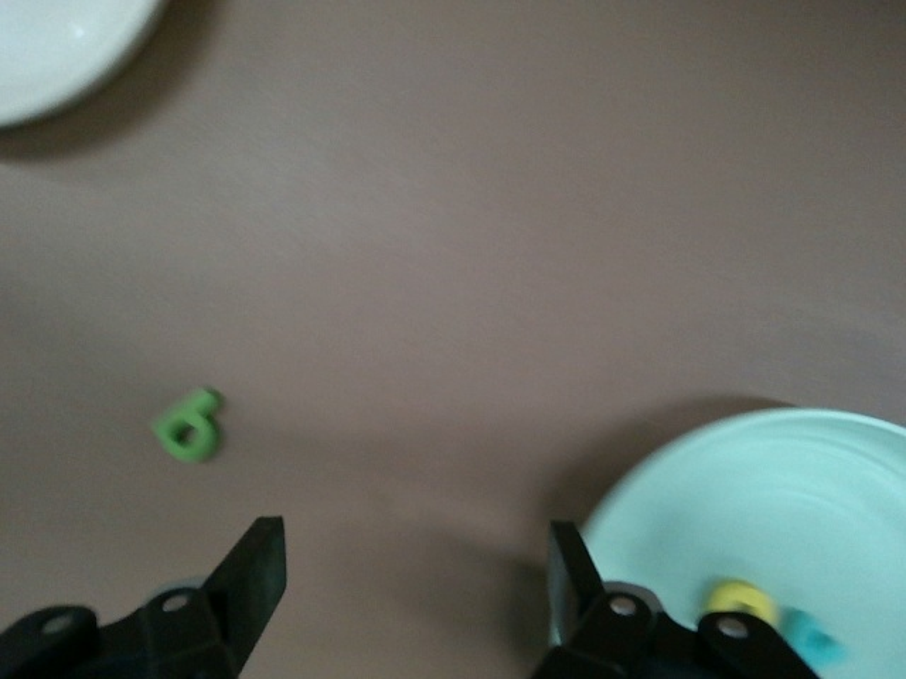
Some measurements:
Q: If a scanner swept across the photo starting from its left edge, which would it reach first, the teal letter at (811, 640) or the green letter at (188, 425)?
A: the green letter
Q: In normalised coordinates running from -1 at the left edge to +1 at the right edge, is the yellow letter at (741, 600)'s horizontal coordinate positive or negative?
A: positive
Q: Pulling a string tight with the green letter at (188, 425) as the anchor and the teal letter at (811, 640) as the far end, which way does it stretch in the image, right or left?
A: right
